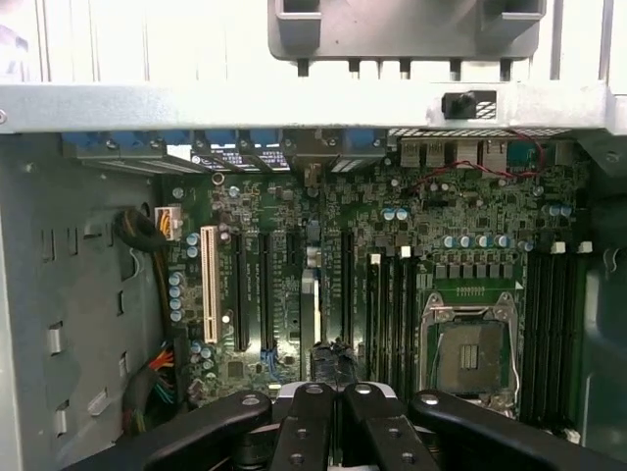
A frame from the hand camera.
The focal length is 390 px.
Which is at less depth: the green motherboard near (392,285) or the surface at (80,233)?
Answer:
The surface at (80,233).
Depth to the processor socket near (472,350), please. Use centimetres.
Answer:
30.0 cm.
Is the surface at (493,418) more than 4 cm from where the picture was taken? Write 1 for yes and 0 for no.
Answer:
1
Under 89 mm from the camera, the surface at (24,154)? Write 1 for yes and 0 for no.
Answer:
0
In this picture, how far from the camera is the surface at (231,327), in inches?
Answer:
11.6 in.
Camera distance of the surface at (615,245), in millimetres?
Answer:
270 mm.
